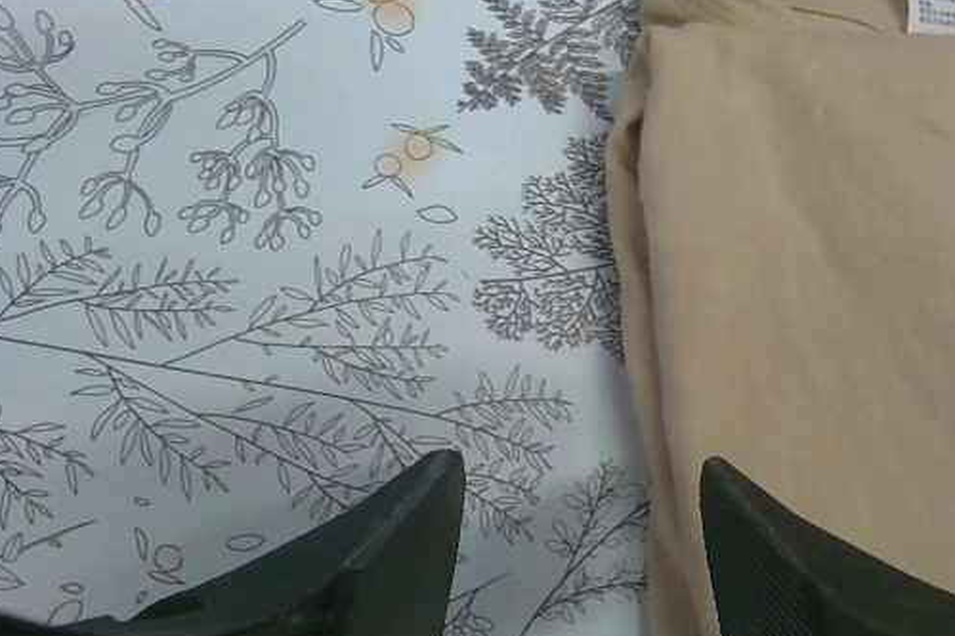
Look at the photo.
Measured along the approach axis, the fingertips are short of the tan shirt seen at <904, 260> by 6.0 cm.
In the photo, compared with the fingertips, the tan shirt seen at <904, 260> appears higher.
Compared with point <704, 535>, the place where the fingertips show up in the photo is higher.
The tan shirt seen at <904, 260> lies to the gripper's right.
